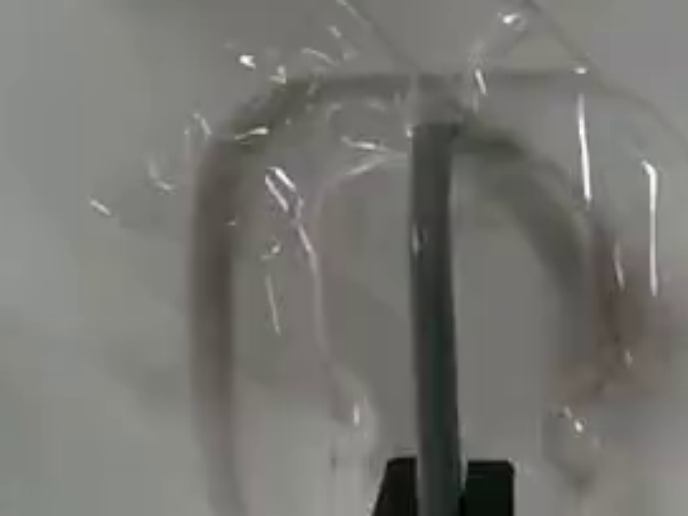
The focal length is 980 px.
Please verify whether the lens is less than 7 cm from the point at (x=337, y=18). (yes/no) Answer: no
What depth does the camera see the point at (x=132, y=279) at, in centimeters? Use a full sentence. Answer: From the lens, the point at (x=132, y=279) is about 19.6 cm away.
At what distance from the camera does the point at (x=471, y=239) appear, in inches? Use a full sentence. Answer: The camera sees the point at (x=471, y=239) at a depth of 7.0 in.
